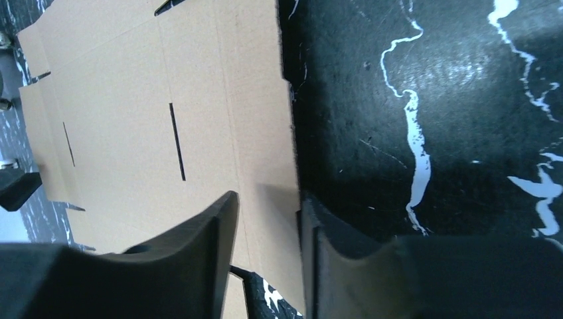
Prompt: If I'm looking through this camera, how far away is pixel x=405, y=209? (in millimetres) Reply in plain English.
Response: About 124 millimeters.

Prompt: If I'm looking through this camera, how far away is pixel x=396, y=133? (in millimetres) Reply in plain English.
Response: About 120 millimeters.

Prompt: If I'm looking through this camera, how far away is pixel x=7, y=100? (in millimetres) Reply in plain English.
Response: About 522 millimeters.

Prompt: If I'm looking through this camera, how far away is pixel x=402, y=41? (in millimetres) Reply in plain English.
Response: About 111 millimeters.

